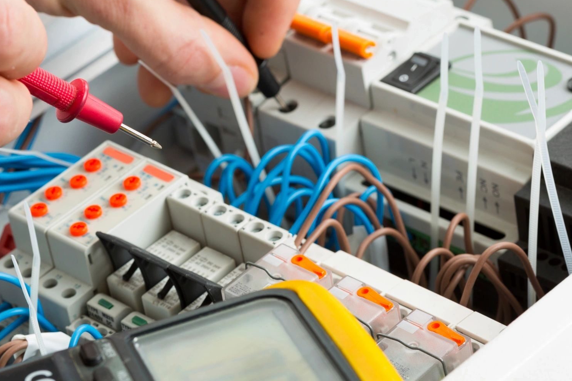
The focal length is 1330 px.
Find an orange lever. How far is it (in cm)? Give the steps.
Pixel: (327, 35)
Opposite edges: (293, 20), (372, 52)
Size in the image = sqrt((372 - 293)^2 + (52 - 20)^2) = 85 px
True size ≈ 3.1 cm
Depth = focal length * true size / size in the image = 1330 * 3.1 / 85 = 48.5 cm
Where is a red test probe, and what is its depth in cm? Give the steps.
Pixel: (79, 104)
Opposite edges: (26, 76), (160, 147)
Size in the image = sqrt((160 - 26)^2 + (147 - 76)^2) = 152 px
True size ≈ 4.2 cm
Depth = focal length * true size / size in the image = 1330 * 4.2 / 152 = 36.8 cm
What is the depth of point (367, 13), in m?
0.489
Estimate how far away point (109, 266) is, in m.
0.419
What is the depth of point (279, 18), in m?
0.464
